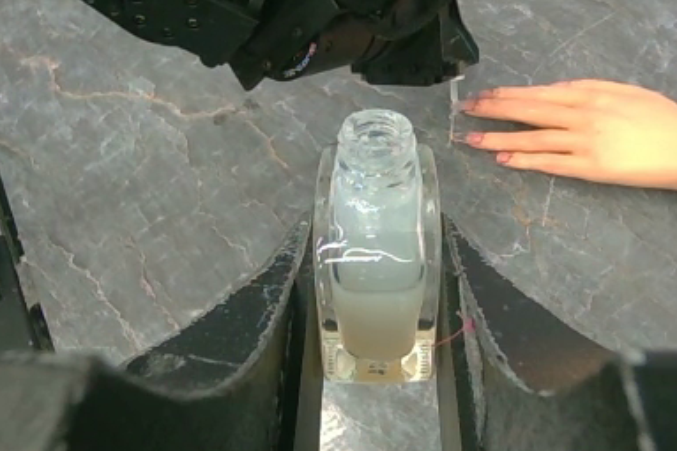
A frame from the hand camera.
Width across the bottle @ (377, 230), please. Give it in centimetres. 2.1
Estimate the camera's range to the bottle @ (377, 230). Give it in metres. 0.113
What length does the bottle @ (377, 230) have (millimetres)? 50
